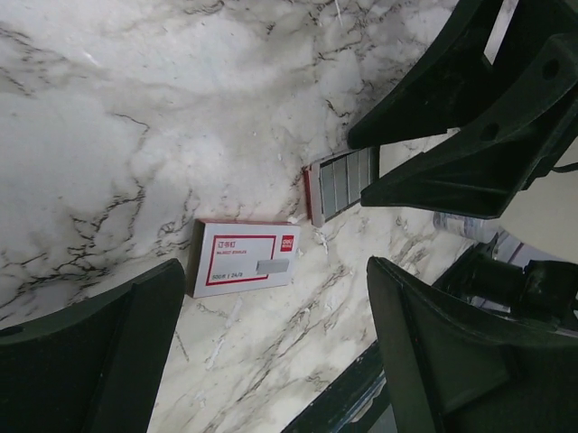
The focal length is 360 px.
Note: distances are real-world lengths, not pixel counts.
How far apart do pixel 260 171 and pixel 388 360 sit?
12.1cm

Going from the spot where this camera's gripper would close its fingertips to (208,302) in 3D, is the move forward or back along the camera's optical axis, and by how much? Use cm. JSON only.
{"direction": "forward", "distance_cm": 4.7}

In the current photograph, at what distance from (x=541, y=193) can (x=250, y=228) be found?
1.124ft

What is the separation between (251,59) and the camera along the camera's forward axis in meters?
0.18

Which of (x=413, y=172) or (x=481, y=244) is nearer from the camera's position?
(x=413, y=172)

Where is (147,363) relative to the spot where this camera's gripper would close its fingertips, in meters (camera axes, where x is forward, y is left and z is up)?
(-0.040, 0.038, -0.026)

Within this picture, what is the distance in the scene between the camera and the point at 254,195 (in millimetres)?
200

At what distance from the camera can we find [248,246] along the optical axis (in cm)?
19.2

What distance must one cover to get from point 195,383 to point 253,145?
0.461 ft

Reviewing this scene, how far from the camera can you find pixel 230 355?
22.0cm

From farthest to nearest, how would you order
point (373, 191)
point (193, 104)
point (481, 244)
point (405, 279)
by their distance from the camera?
1. point (481, 244)
2. point (373, 191)
3. point (193, 104)
4. point (405, 279)

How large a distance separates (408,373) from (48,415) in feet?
0.28

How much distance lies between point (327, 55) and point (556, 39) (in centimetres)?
11.7

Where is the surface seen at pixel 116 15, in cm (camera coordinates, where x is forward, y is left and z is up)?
(13.1, 6.5, 7.7)

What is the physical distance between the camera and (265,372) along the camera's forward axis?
0.25 m

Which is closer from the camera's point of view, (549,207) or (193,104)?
(193,104)

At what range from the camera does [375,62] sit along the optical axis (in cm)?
24.9

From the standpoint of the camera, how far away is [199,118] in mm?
165

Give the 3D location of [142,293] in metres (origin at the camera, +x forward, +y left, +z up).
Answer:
(0.106, 0.045, -0.022)

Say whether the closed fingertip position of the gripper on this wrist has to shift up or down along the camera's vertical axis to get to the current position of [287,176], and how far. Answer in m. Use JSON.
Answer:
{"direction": "up", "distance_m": 0.046}

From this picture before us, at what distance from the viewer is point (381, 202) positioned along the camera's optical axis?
214 millimetres

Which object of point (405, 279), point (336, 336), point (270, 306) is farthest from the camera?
point (336, 336)

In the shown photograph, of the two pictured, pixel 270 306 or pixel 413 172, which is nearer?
pixel 413 172

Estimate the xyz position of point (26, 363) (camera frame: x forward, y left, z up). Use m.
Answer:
(0.060, 0.045, -0.024)

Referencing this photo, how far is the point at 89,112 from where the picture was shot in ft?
0.43

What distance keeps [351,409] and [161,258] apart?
0.967ft

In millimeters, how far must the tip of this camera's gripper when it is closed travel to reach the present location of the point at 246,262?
48
